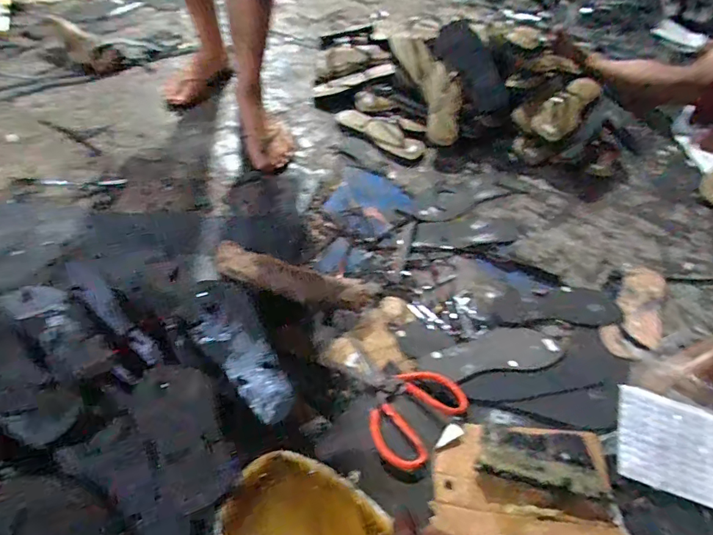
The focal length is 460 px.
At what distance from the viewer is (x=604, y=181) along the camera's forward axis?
3.464 feet

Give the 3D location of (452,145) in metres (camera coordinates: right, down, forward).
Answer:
(0.221, -0.281, 1.051)

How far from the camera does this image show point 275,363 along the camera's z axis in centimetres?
62.2

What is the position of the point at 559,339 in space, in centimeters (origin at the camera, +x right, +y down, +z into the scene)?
(32.7, 11.5, 73.1)

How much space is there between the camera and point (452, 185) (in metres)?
0.998

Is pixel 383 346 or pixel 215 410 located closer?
pixel 215 410

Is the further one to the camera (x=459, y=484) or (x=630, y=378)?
(x=630, y=378)

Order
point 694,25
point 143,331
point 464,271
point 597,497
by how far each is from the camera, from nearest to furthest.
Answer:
point 597,497, point 143,331, point 464,271, point 694,25

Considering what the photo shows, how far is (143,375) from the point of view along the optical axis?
1.982 ft

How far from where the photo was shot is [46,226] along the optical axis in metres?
0.843

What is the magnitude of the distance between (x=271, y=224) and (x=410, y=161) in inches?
14.26

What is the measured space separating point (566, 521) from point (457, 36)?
1039mm

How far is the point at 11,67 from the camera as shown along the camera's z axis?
1155 millimetres

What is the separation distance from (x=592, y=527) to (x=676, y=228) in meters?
0.685

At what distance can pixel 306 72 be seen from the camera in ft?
4.464

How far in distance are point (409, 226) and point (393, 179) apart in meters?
0.153

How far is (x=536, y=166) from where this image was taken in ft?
3.457

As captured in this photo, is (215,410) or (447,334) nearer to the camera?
(215,410)

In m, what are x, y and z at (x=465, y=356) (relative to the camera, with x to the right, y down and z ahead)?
(0.169, 0.138, 0.705)

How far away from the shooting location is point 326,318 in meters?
0.709

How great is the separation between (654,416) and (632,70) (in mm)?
1091

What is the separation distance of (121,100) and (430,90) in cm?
73.4

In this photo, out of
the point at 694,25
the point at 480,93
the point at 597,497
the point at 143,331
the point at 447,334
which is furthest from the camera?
the point at 694,25
